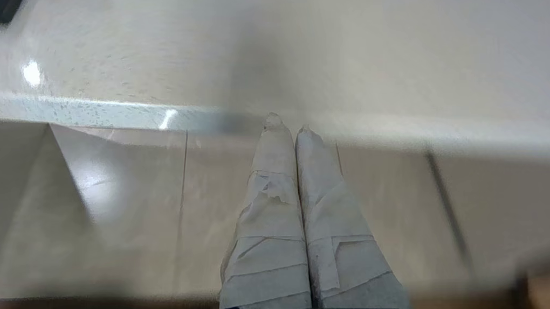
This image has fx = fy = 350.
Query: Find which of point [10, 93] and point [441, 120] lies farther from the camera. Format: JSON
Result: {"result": "point [441, 120]"}
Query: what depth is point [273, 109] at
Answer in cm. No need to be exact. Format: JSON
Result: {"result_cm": 39}
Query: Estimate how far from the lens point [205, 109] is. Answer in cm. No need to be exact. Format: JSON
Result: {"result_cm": 37}
